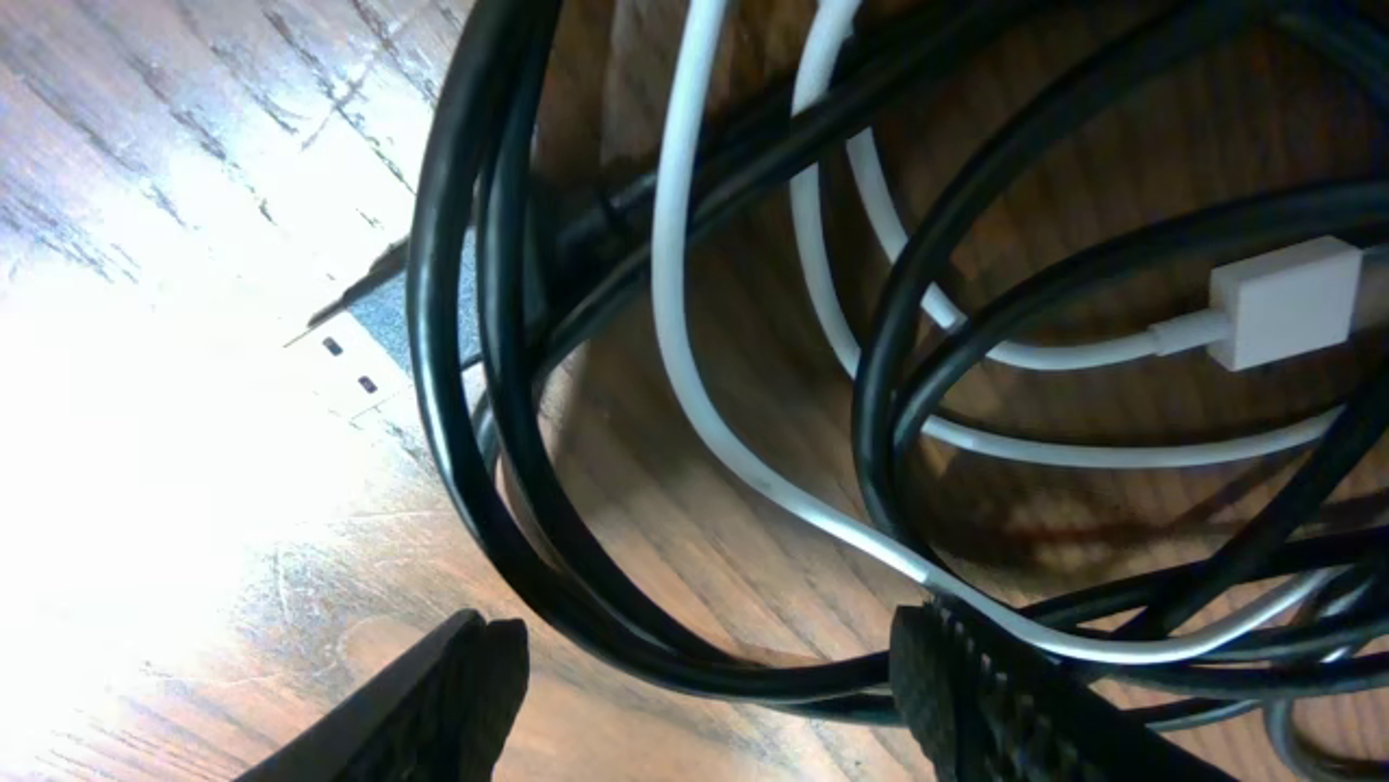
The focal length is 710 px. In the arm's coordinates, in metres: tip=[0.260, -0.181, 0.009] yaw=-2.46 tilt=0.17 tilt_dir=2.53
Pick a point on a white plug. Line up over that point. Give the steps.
White plug: pixel (1285, 292)
Where the gripper would land: (687, 532)
Gap right in the picture ≈ 0.072 m
Gap up in the picture ≈ 0.044 m
Picture right, in the arm's axes = (cos(yaw), sin(yaw)) = (cos(-2.46), sin(-2.46)) = (-0.777, -0.630)
Picture up, in the arm's axes = (-sin(yaw), cos(yaw)) = (0.630, -0.777)
Move = gap right × picture right + gap up × picture up = 0.072 × (-0.777, -0.630) + 0.044 × (0.630, -0.777) = (-0.028, -0.080) m
New position = tip + move = (0.260, -0.181) + (-0.028, -0.080) = (0.232, -0.261) m
Length of the move = √((-0.028)² + (-0.080)²) = 0.085 m
Lined up to begin with (within 0.02 m)? 0.085 ≥ 0.02, so no
